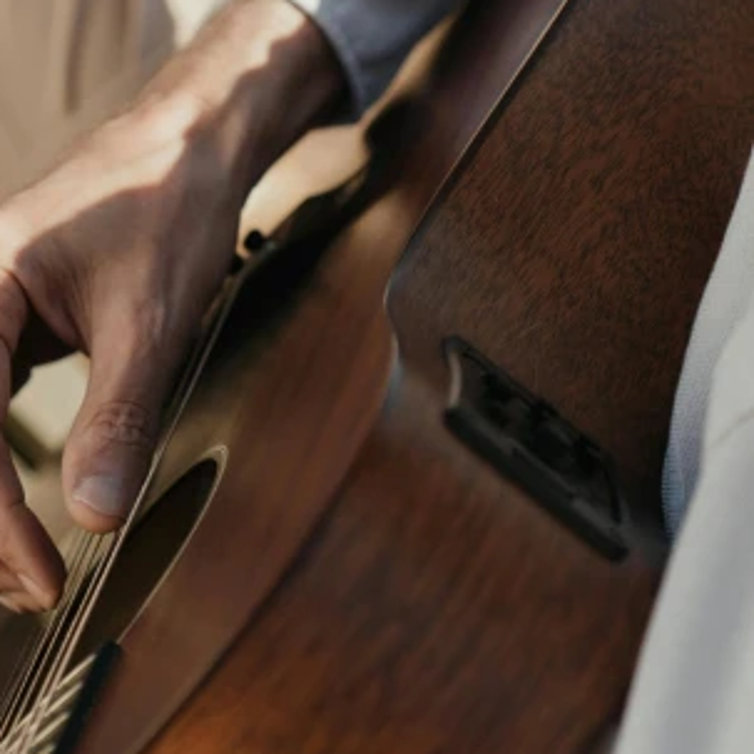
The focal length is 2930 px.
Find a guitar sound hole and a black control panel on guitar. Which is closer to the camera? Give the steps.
Guitar sound hole: pixel (148, 556), depth ≈ 111.6 cm
Black control panel on guitar: pixel (536, 449), depth ≈ 99.3 cm
Comparison: 99.3 < 111.6
Closer to the camera: black control panel on guitar
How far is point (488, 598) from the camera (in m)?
0.963
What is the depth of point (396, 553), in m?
0.965
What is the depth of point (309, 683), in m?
0.959
